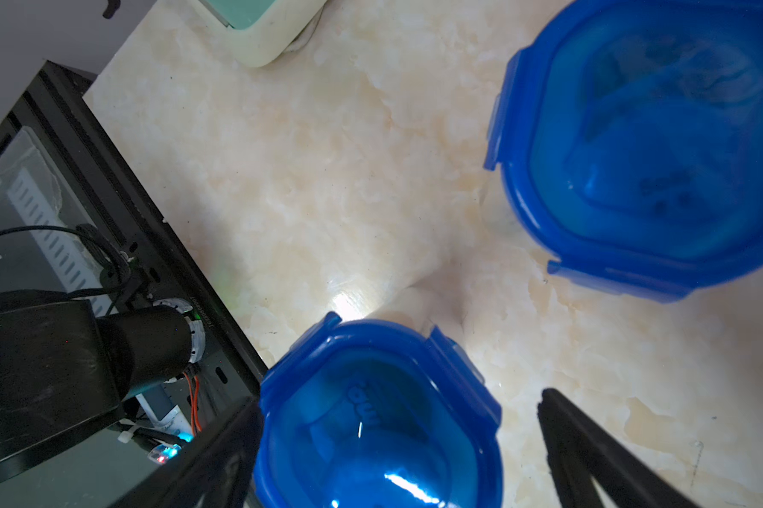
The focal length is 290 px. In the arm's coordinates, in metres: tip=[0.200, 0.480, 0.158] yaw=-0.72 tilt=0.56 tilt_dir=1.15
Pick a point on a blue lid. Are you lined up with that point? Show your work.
Blue lid: at (377, 425)
Going straight down, the gripper lands at: (401, 409)
Offset right in the picture ≈ -0.007 m
Offset up in the picture ≈ -0.003 m
Picture right, in the arm's axes = (cos(yaw), sin(yaw)) = (cos(-0.72), sin(-0.72)) = (0.752, -0.659)
Picture up, in the arm's axes = (-sin(yaw), cos(yaw)) = (0.659, 0.752)
Move = offset right · picture right + offset up · picture up = -0.007 · (0.752, -0.659) + (-0.003) · (0.659, 0.752) = (-0.007, 0.002) m
New position = tip + move = (0.200, 0.480) + (-0.007, 0.002) = (0.193, 0.482) m
Length of the move = √((-0.007)² + 0.002²) = 0.007 m
Lined up (within 0.02 m)? 0.007 < 0.02, so yes
